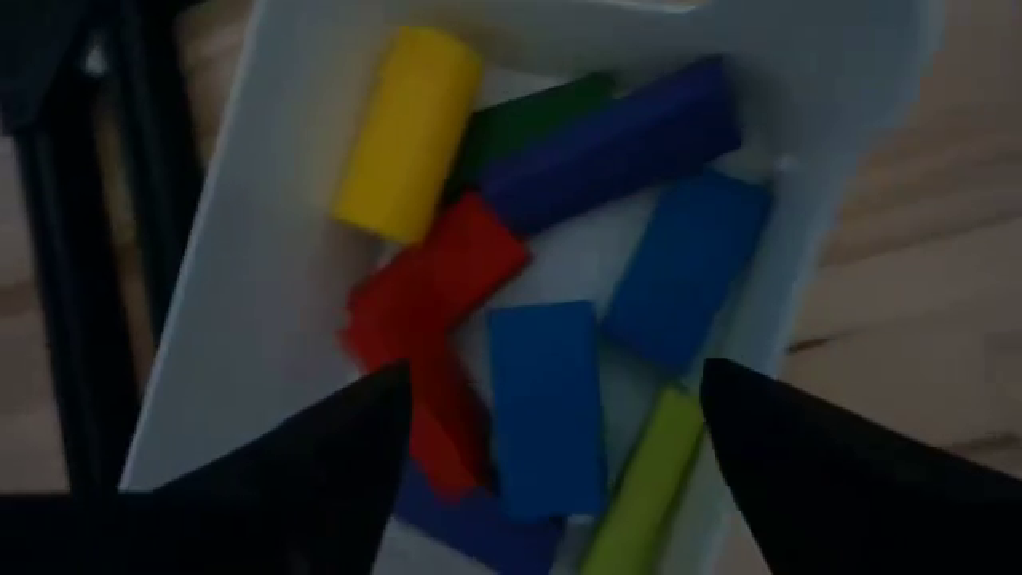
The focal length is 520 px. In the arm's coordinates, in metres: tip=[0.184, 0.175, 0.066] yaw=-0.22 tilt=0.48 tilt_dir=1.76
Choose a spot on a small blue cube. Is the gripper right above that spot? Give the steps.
Small blue cube: at (548, 409)
Going straight down, the gripper lands at: (575, 374)
Gap right in the image ≈ -0.007 m
Gap up in the image ≈ -0.010 m
Image right, in the arm's axes = (cos(yaw), sin(yaw)) = (cos(-0.22), sin(-0.22)) = (0.976, -0.218)
Image up, in the arm's axes = (-sin(yaw), cos(yaw)) = (0.218, 0.976)
Move = gap right × image right + gap up × image up = -0.007 × (0.976, -0.218) + (-0.010) × (0.218, 0.976) = (-0.009, -0.008) m
Goal = tip + move = (0.184, 0.175) + (-0.009, -0.008) = (0.175, 0.167) m
Distance to move = √((-0.009)² + (-0.008)²) = 0.012 m
Lined up (within 0.02 m)? 0.012 < 0.02, so yes
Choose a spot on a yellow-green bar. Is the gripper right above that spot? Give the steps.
Yellow-green bar: at (626, 543)
Going straight down, the gripper lands at: (575, 374)
Gap right in the image ≈ 0.013 m
Gap up in the image ≈ -0.052 m
Image right, in the arm's axes = (cos(yaw), sin(yaw)) = (cos(-0.22), sin(-0.22)) = (0.976, -0.218)
Image up, in the arm's axes = (-sin(yaw), cos(yaw)) = (0.218, 0.976)
Move = gap right × image right + gap up × image up = 0.013 × (0.976, -0.218) + (-0.052) × (0.218, 0.976) = (0.001, -0.054) m
Goal = tip + move = (0.184, 0.175) + (0.001, -0.054) = (0.185, 0.121) m
Distance to move = √(0.001² + (-0.054)²) = 0.054 m
Lined up (within 0.02 m)? 0.054 ≥ 0.02, so no
